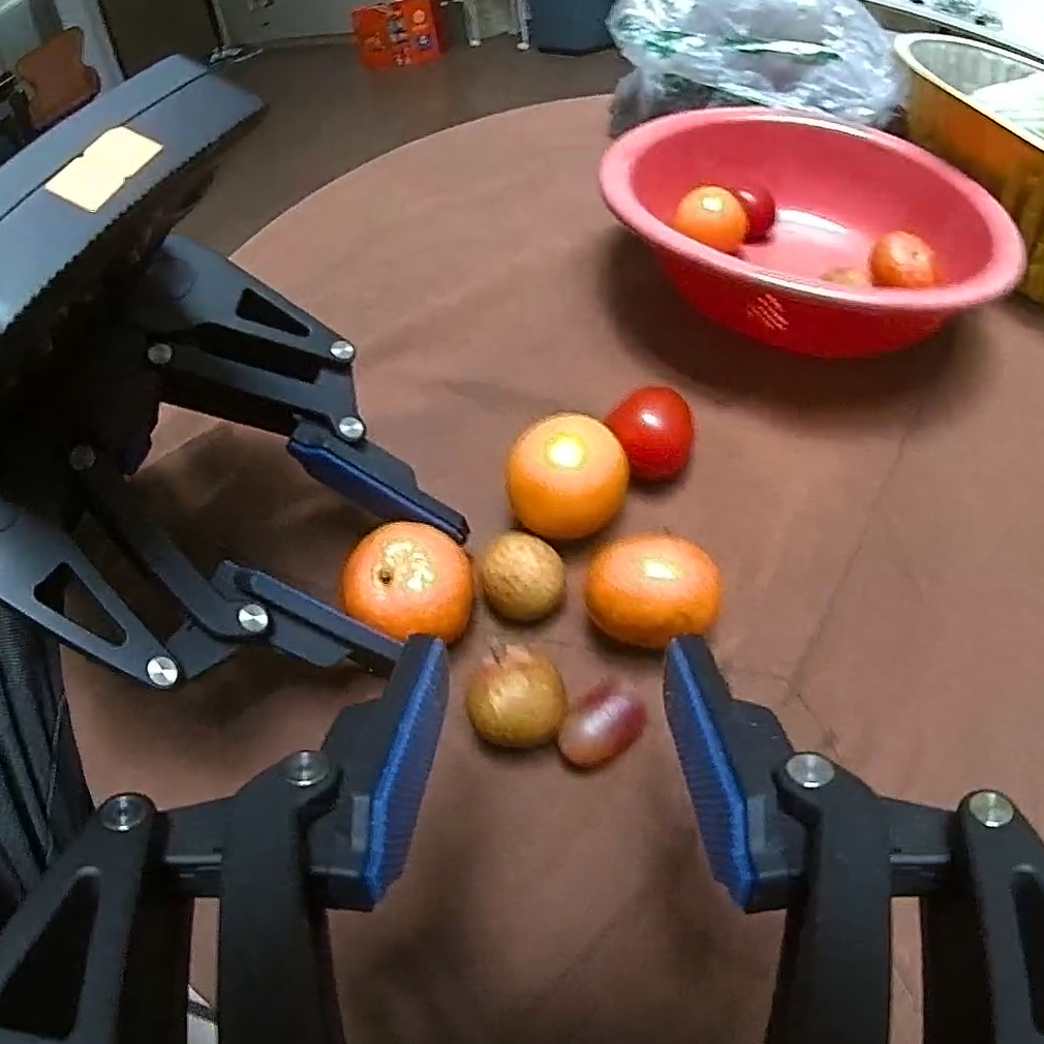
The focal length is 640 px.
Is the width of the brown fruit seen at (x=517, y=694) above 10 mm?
yes
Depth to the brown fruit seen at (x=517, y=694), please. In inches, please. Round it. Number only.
6
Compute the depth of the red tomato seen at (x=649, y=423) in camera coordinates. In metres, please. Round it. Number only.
0.20
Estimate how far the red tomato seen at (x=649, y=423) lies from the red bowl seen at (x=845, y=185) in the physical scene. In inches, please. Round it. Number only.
9
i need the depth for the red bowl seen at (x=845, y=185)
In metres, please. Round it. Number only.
0.30
